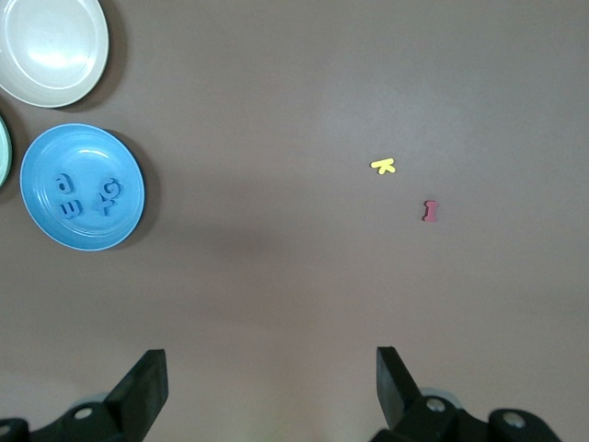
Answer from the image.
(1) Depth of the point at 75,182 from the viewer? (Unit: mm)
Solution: roughly 567 millimetres
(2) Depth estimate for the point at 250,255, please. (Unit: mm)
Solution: roughly 584 millimetres
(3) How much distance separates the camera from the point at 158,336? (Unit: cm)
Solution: roughly 62.4 centimetres
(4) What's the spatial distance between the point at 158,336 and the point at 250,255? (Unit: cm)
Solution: roughly 22.6 centimetres
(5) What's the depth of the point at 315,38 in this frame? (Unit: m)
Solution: roughly 0.512 metres
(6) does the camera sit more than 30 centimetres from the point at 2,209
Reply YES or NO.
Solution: YES
